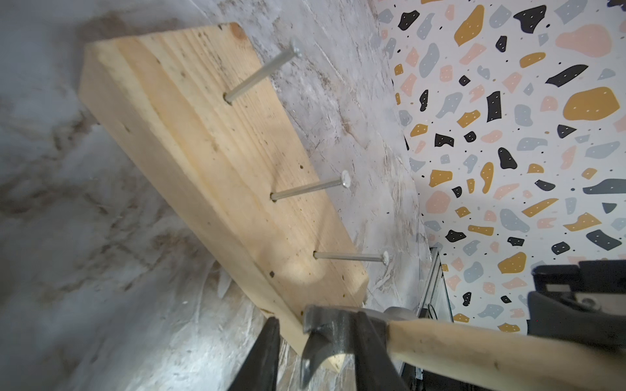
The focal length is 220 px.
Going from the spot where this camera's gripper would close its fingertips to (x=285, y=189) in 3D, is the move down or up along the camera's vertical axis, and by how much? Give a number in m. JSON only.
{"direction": "up", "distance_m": 0.058}

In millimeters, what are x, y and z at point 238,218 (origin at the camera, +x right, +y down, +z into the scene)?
(-33, 7, 105)

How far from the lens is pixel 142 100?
0.267 feet

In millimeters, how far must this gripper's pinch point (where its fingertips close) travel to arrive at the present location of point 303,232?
54

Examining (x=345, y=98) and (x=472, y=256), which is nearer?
(x=345, y=98)

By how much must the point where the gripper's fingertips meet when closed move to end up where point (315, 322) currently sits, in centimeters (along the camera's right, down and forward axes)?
(0.3, 0.4, 1.2)

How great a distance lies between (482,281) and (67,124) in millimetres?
754

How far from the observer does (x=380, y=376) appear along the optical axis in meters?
0.06

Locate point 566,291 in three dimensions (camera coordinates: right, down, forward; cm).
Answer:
(14.1, 4.5, 12.0)

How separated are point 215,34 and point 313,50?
0.557 ft

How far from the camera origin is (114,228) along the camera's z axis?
9.9 cm

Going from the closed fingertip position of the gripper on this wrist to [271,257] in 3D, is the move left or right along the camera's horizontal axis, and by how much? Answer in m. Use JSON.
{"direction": "left", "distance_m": 0.020}

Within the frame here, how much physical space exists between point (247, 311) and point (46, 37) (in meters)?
0.16

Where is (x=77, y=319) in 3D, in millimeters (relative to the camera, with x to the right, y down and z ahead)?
(-92, 43, 87)

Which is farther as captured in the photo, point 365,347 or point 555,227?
point 555,227

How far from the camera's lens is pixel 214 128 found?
0.10m

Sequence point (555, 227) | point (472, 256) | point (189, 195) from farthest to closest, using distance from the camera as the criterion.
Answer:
point (472, 256)
point (555, 227)
point (189, 195)

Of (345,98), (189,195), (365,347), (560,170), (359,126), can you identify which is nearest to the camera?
(365,347)

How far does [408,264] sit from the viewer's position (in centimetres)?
40.3

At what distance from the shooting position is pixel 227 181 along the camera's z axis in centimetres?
10.3

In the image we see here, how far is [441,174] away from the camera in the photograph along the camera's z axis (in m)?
0.54

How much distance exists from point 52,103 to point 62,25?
1.33 inches

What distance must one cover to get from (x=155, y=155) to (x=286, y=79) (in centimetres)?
14.9

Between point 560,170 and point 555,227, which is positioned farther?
point 555,227

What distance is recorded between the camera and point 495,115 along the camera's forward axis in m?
0.46

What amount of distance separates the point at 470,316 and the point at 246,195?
2.454ft

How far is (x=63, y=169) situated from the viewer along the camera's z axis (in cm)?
9.0
